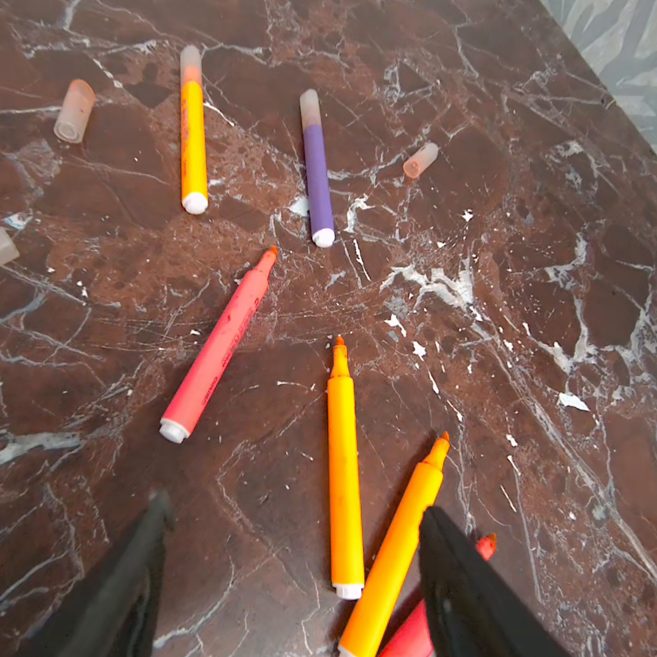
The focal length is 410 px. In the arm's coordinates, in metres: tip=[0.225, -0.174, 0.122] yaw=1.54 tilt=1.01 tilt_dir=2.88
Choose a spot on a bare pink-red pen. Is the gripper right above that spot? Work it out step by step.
Bare pink-red pen: at (216, 346)
Spot straight below the gripper: (203, 539)
Gap right in the image ≈ -0.004 m
Gap up in the image ≈ 0.084 m
Image right, in the arm's axes = (cos(yaw), sin(yaw)) = (cos(1.54), sin(1.54)) = (0.031, 1.000)
Image up, in the arm's axes = (-sin(yaw), cos(yaw)) = (-1.000, 0.031)
Move = gap right * image right + gap up * image up = -0.004 * (0.031, 1.000) + 0.084 * (-1.000, 0.031) = (-0.084, -0.001) m
New position = tip + move = (0.225, -0.174) + (-0.084, -0.001) = (0.141, -0.175) m
Distance to move = sqrt((-0.084)^2 + (-0.001)^2) = 0.084 m
Lined up (within 0.02 m)? 0.084 >= 0.02, so no
